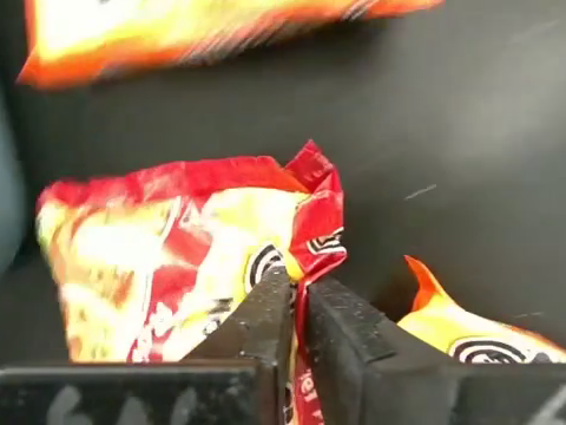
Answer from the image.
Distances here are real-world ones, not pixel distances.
What's the as-the-crow-flies distance from the spot at (78, 130) to the spot at (513, 66)? Roughly is fine.
Answer:
16 cm
What's the range from the camera to the spot at (78, 130)? Roughly is fine.
Answer:
15 cm
Find out if the spot at (513, 66) is farther than 8 cm from the camera
(Y/N)
Answer:
Y
In this picture, how far from the camera is the spot at (267, 293)? Roughly is fine.
Answer:
8 cm
